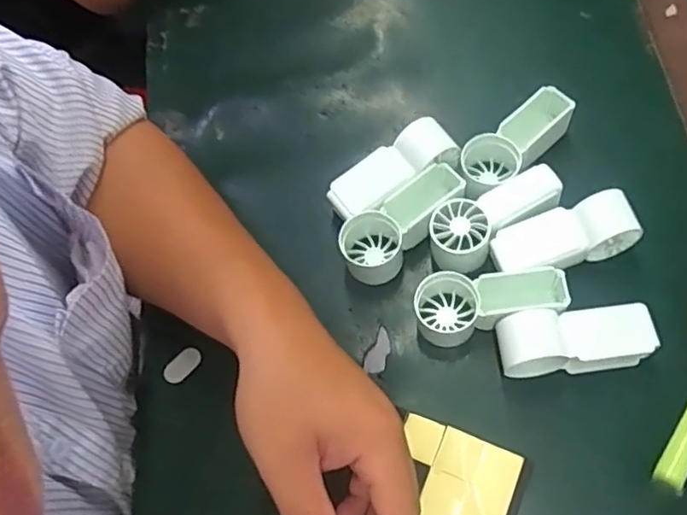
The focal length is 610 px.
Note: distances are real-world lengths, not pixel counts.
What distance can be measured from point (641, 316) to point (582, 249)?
0.178ft

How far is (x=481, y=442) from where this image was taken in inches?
13.97

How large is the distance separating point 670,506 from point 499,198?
216 mm

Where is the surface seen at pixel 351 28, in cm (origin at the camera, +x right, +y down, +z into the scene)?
(0.8, -19.6, 54.4)

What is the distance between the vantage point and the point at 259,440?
29.3 centimetres

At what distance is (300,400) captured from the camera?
29.0 cm

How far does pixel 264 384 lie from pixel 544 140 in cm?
27.1

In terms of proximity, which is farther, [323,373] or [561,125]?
[561,125]

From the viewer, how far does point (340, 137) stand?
18.73 inches

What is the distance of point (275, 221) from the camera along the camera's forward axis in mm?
445

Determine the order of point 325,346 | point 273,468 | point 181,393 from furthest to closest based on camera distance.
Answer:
point 181,393
point 325,346
point 273,468

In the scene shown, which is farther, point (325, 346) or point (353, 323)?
point (353, 323)

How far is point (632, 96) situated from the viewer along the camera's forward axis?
45.6 cm

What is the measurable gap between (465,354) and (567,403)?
72 millimetres

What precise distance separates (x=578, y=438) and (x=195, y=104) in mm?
377

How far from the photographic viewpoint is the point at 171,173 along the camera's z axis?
38.9cm

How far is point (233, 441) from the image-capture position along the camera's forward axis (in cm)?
38.9

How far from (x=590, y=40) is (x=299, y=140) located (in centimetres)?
24.4

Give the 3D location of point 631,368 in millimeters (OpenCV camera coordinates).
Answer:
(181, 70, 365)

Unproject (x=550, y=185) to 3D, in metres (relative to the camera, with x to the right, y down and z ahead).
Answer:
(0.135, -0.047, 0.391)

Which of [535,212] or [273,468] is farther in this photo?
[535,212]

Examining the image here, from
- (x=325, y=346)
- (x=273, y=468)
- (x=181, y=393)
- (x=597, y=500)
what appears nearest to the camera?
(x=273, y=468)

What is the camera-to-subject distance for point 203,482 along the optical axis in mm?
377
